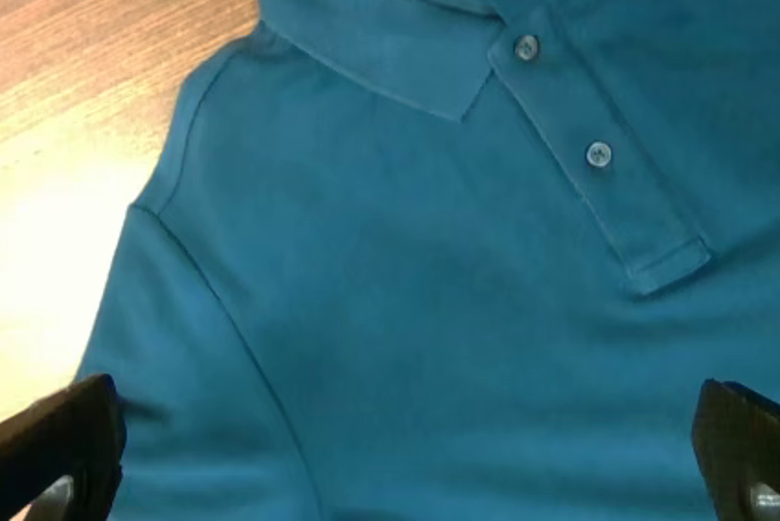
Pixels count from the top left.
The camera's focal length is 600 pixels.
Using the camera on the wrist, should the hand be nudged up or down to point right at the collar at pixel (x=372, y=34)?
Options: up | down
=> up
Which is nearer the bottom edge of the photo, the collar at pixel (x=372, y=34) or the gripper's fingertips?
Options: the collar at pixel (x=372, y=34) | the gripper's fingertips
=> the gripper's fingertips
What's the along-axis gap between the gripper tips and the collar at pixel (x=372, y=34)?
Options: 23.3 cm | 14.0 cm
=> 23.3 cm
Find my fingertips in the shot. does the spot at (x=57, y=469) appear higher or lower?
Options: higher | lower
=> lower
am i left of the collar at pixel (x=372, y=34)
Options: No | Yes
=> No
